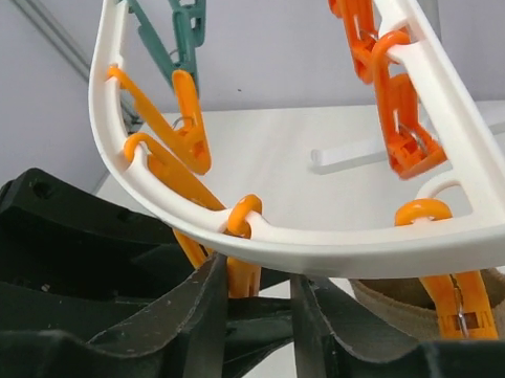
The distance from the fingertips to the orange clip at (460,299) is 6.7 cm.
